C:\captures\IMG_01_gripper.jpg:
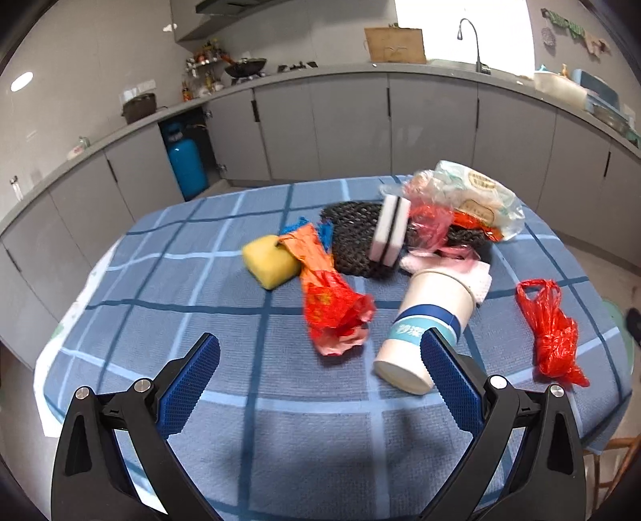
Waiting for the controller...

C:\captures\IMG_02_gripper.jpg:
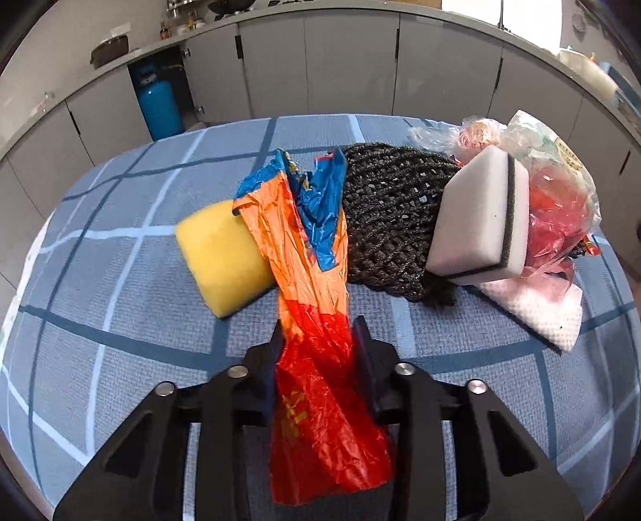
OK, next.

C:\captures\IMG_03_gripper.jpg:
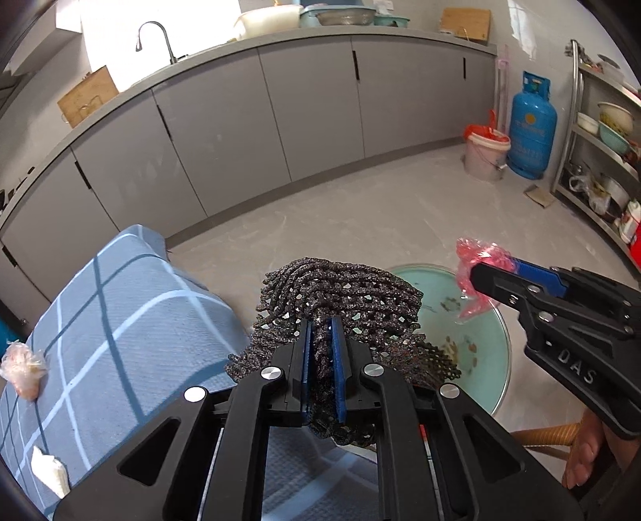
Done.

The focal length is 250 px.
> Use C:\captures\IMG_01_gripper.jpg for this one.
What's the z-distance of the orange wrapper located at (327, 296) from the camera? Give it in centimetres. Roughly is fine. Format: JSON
{"result_cm": 20}
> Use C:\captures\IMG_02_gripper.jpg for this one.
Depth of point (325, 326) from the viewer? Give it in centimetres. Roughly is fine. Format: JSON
{"result_cm": 10}
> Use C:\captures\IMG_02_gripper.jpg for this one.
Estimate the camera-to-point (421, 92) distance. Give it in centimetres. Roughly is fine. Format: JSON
{"result_cm": 79}
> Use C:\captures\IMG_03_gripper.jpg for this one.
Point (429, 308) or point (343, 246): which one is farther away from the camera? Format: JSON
{"result": "point (343, 246)"}
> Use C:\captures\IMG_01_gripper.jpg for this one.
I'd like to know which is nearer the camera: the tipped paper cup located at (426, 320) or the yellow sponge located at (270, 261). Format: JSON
{"result": "tipped paper cup"}
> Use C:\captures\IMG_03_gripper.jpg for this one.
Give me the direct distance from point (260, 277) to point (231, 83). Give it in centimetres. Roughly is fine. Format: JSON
{"result_cm": 75}
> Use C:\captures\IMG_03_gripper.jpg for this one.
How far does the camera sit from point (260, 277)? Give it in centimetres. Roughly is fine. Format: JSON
{"result_cm": 86}
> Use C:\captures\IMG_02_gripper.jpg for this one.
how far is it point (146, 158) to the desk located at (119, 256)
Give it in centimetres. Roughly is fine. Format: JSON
{"result_cm": 20}
